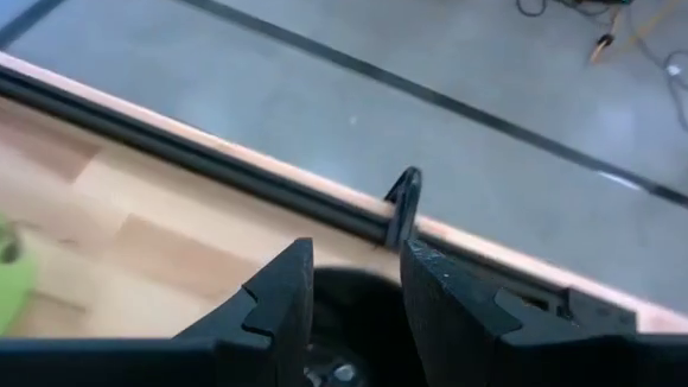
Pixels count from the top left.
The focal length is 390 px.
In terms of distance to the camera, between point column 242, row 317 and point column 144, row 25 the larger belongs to point column 144, row 25.
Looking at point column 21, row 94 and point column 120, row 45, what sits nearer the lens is point column 21, row 94.
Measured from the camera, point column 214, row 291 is 285mm away.
